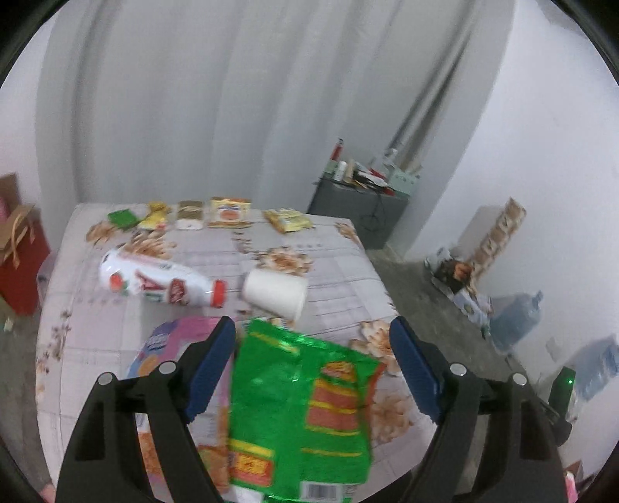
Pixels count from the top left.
**Quick one: how much further out is pixel (124, 158) than pixel (339, 347)? A rough figure will do.**
Approximately 457 mm.

**What is the direct line distance between pixel (124, 158) and pixel (339, 347)? A rough figure will do.**
Around 1101 mm.

**Which sits in front relative to the camera, pixel (471, 117) or pixel (404, 439)?**
Pixel (404, 439) sits closer.

**How far away does pixel (407, 101) sit from the point where this was shot? A rough figure will do.**
1124 mm, roughly.

